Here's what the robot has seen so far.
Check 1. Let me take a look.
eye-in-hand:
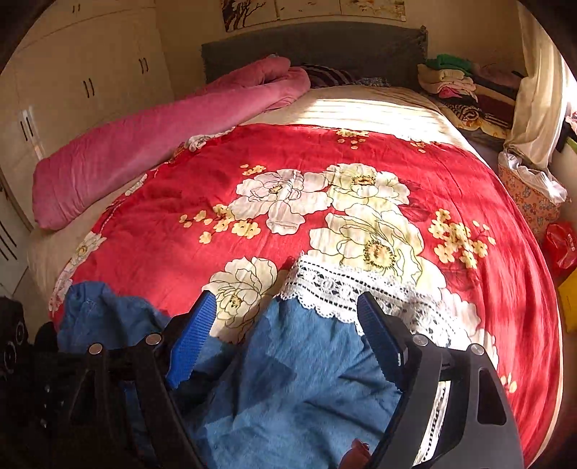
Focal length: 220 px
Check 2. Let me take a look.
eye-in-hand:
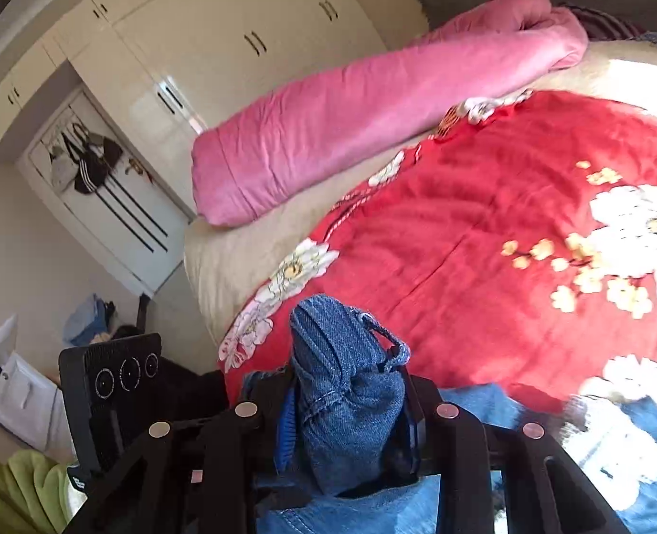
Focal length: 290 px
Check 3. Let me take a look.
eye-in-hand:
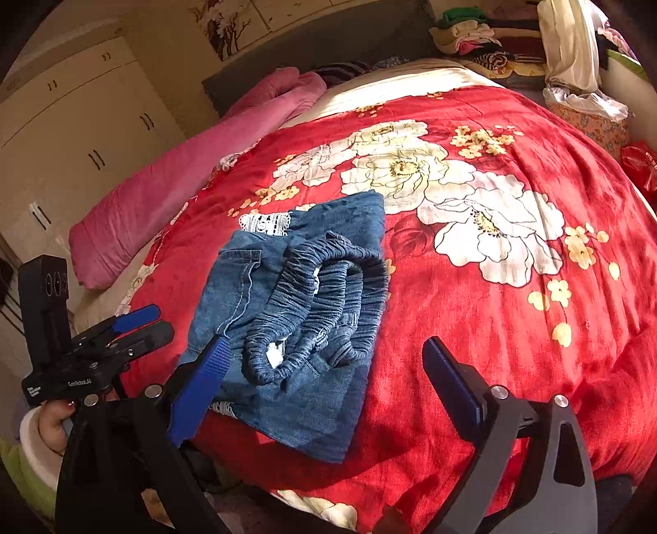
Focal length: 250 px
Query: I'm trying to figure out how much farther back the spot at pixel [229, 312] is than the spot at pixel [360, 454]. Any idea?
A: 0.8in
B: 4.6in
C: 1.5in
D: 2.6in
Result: D: 2.6in
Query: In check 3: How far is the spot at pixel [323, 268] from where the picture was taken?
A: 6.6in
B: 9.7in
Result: A: 6.6in
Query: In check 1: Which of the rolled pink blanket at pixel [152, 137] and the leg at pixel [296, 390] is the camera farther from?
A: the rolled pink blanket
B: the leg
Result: A: the rolled pink blanket
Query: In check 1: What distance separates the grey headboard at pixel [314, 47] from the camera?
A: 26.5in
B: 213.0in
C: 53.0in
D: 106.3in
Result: C: 53.0in
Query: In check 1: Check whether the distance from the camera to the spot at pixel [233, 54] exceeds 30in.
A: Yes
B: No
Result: A: Yes
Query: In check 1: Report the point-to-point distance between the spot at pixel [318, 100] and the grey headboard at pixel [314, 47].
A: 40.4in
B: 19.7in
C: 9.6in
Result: A: 40.4in
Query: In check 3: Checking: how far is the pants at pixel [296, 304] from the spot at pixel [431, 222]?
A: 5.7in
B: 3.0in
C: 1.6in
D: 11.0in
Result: A: 5.7in
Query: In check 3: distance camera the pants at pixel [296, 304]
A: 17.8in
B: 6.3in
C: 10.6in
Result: B: 6.3in
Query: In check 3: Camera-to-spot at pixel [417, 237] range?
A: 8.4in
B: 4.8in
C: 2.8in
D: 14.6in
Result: A: 8.4in
